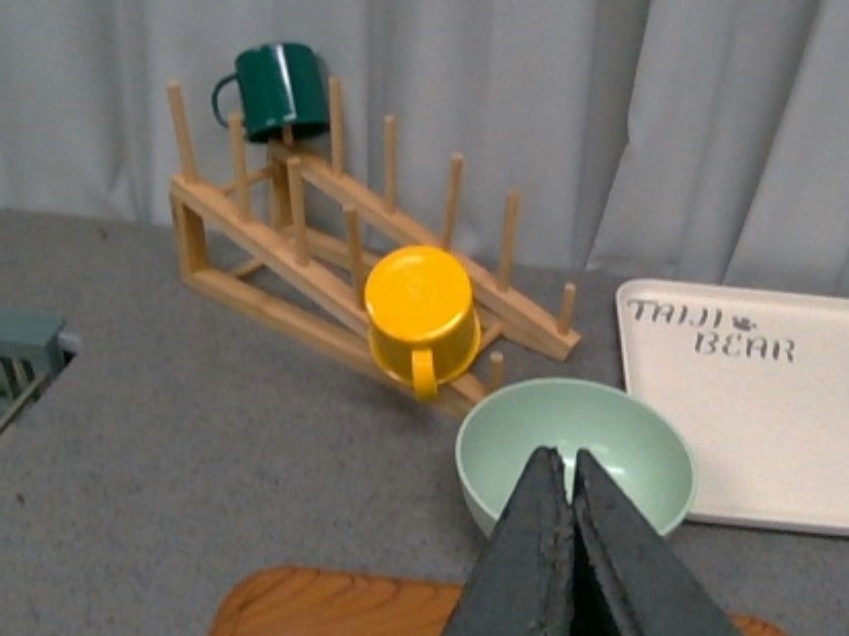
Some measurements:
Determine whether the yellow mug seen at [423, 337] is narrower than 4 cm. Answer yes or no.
No
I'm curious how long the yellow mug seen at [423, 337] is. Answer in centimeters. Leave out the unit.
9.5
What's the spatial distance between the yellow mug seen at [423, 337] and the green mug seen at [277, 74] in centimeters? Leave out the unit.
30.0
